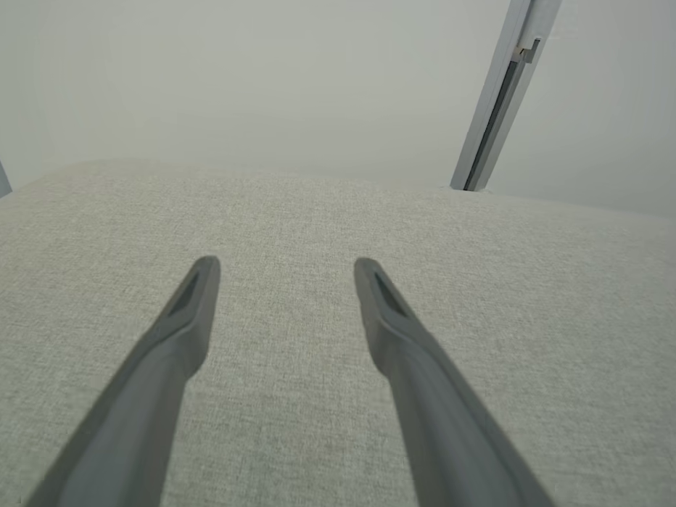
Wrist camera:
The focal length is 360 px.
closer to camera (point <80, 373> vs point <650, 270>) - point <80, 373>
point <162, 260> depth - 24 cm
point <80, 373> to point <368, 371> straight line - 15 cm
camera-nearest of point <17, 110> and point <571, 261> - point <571, 261>
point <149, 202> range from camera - 31 cm
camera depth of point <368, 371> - 19 cm
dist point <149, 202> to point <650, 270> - 42 cm
